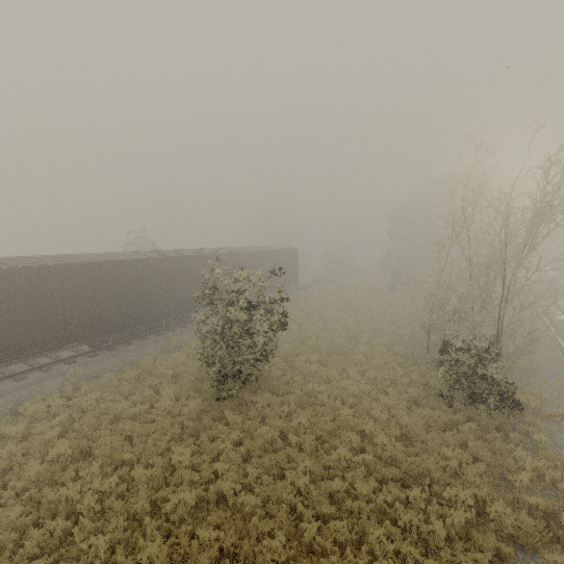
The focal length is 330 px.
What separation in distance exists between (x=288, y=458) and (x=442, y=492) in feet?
13.9

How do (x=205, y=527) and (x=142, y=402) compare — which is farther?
(x=142, y=402)

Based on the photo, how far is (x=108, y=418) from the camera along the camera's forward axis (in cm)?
1202

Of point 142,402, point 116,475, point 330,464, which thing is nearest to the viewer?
point 116,475

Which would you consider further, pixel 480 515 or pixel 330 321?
pixel 330 321

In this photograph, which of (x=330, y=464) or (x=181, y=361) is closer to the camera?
(x=330, y=464)

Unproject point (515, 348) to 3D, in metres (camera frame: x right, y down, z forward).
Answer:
(8.64, 2.45, 12.59)

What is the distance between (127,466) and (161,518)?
2.86 metres

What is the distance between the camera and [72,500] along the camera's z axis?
8157 mm

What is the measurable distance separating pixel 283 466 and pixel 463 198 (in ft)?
43.0

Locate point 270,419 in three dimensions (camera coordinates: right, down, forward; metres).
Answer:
(-0.43, 4.78, 11.63)

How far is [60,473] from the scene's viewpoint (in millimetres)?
9096

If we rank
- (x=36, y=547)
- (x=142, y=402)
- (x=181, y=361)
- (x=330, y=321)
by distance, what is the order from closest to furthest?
(x=36, y=547)
(x=142, y=402)
(x=181, y=361)
(x=330, y=321)

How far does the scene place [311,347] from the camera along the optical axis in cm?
2006

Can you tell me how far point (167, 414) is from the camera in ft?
38.6

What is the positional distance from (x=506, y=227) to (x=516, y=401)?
20.2 ft

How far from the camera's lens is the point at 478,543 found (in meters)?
7.36

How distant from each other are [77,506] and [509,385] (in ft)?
45.3

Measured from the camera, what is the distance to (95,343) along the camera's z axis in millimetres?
16414

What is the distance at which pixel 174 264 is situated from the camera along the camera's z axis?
19.7 m

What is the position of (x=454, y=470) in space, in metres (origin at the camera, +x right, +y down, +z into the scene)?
(4.84, 5.32, 9.60)
